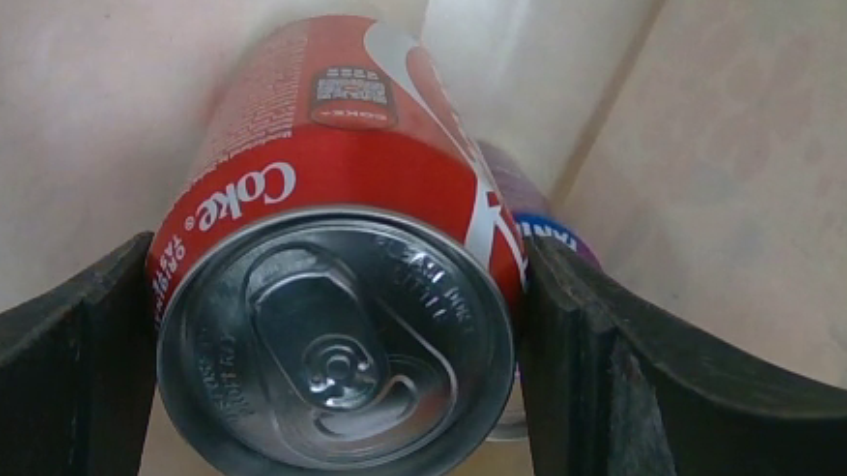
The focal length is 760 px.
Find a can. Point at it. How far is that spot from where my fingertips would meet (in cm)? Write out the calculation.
Where the fingertips would meet: pixel (348, 247), depth ≈ 14.9 cm
Can: pixel (339, 256), depth ≈ 10.8 cm
Ahead = object depth - fingertip depth = 10.8 - 14.9 = -4.1 cm
Right of the fingertips ≈ 0.1 cm
Down from the fingertips ≈ -0.3 cm
Total distance = √(ahead² + right² + down²) = √((-4.1)² + 0.1² + (-0.3)²) = 4.1 cm
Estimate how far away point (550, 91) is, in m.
0.251
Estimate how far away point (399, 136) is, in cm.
11.9
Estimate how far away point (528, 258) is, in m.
0.130
